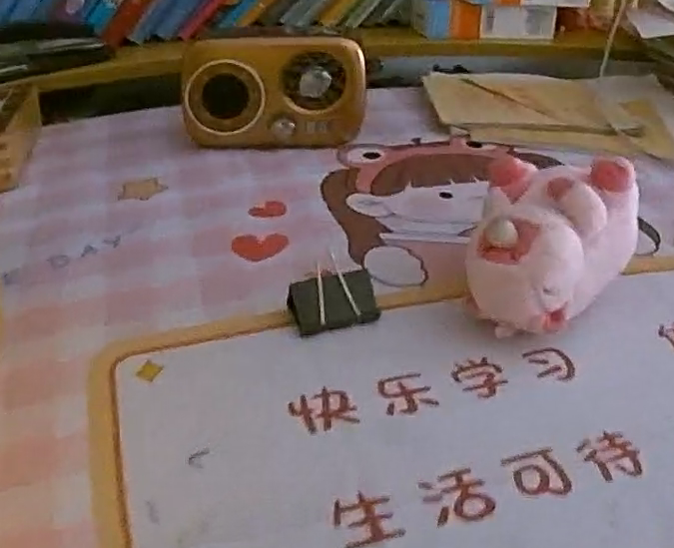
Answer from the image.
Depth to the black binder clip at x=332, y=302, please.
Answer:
14.7 inches
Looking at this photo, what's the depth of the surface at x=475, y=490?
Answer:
11.0 inches
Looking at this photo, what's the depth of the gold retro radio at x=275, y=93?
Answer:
21.6 inches
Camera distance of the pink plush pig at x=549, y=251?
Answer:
13.1 inches
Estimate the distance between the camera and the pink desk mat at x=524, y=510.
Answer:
10.7 inches
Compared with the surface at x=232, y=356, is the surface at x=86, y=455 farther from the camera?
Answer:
No
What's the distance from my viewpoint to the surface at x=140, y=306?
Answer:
15.5 inches
